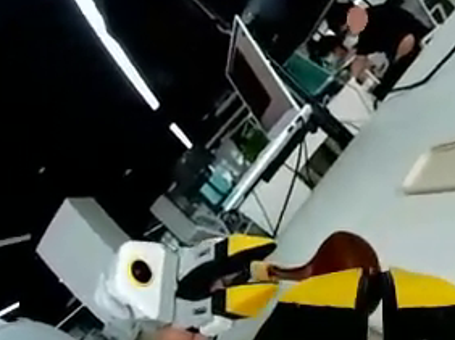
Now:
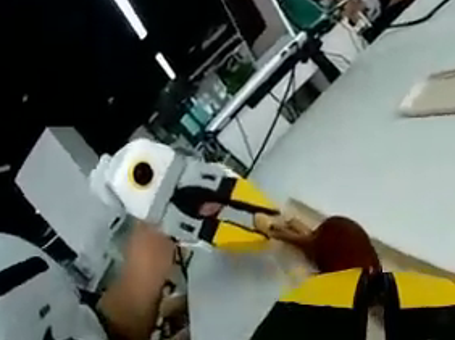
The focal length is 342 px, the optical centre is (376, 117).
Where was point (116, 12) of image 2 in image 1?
[125, 82]
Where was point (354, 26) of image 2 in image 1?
[362, 85]
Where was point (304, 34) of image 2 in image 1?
[308, 107]
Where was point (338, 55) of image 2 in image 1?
[347, 120]
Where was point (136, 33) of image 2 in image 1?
[147, 103]
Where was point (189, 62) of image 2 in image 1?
[204, 129]
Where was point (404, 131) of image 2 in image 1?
[409, 209]
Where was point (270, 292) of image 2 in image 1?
out of view
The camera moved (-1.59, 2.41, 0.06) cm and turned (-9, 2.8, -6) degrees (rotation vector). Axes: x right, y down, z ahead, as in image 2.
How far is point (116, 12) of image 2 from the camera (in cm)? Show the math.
Same point in image 1: (125, 82)
Lens distortion: too large to triangulate
Estimated depth ≈ 313.7 cm
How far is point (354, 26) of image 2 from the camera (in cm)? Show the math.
Same point in image 1: (362, 85)
Lens distortion: small
Without the rotation = (362, 85) rotated by (9, -2.8, 6) degrees = (351, 27)
Parallax in x = 351 - 354 = -3 px, too small to triangulate
Estimated depth ≈ 221.1 cm
